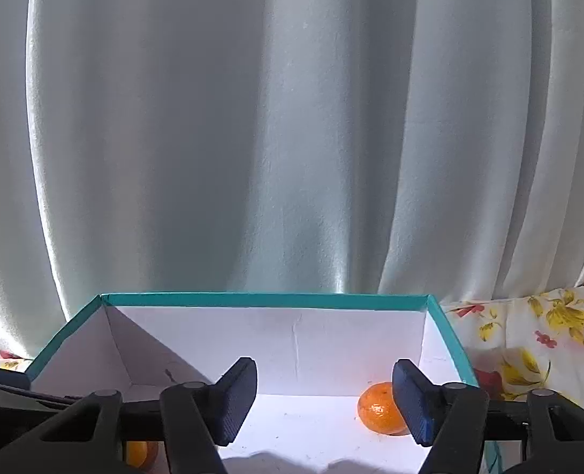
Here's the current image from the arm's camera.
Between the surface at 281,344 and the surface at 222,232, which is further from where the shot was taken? surface at 222,232
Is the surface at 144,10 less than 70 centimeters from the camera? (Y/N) Y
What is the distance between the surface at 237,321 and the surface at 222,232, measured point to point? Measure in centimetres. 10.3
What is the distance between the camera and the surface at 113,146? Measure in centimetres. 32.5
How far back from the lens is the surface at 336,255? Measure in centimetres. 40.3
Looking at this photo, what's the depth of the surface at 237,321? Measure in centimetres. 32.1
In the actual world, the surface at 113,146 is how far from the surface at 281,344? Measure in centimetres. 22.8
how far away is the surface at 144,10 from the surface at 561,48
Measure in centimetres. 40.2
